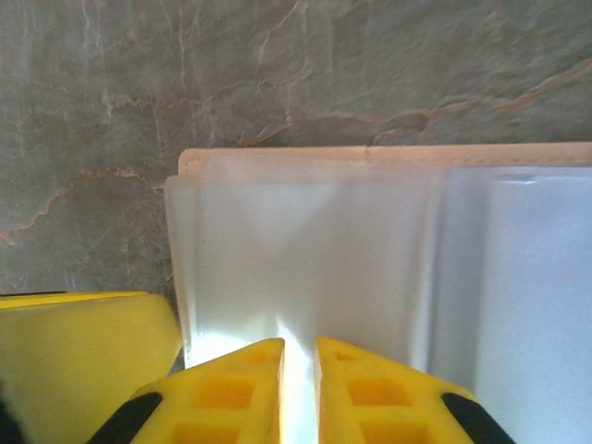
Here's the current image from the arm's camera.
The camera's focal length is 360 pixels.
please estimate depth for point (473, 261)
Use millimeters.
79
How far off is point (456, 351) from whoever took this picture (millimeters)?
82
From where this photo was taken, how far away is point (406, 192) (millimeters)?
84
